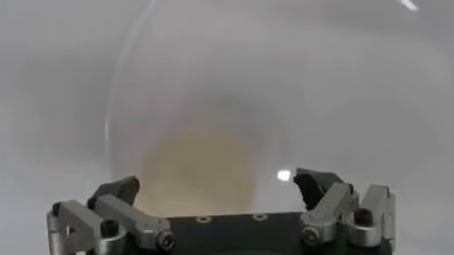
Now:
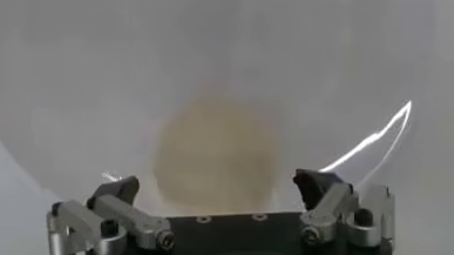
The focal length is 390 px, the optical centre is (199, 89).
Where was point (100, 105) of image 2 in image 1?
hidden
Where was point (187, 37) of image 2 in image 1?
[291, 159]
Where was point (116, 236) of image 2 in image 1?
on the gripper
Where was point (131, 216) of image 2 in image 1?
on the gripper
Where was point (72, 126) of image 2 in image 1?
hidden
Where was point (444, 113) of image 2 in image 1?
out of view
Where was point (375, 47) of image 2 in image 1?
out of view
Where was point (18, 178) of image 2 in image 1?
out of view
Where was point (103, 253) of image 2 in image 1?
on the gripper
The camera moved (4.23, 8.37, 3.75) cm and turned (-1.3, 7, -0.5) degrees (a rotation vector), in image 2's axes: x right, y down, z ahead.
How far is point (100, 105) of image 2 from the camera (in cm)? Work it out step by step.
Match in image 1: hidden, so can't triangulate
Estimated depth ~ 26.4 cm
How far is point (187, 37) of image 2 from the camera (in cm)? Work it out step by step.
Match in image 1: (291, 159)
Lens distortion: small
With the camera's turn undone = (291, 159) rotated by (1.3, -7, 0.5) degrees = (241, 149)
Shift in y = 149 - 37 = 112 px
Pixels from centre = 149 - 89 = 60 px
Depth = (focal length * move down - pixels from centre * move ahead) / shift = (390 * 8.37 - 60 * 3.75) / 112 = (3264.3 - 225) / 112 = 3039.3 / 112 = 27.1 cm
